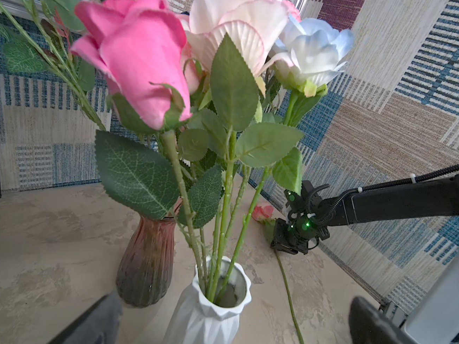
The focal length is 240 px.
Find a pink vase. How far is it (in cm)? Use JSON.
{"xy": [146, 266], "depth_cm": 40.9}
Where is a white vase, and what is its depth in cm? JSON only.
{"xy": [202, 329], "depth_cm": 25.3}
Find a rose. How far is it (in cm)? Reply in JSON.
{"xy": [134, 40], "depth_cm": 9.8}
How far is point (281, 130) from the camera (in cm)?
16.5
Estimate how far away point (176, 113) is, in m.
0.116
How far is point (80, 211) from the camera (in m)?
0.578
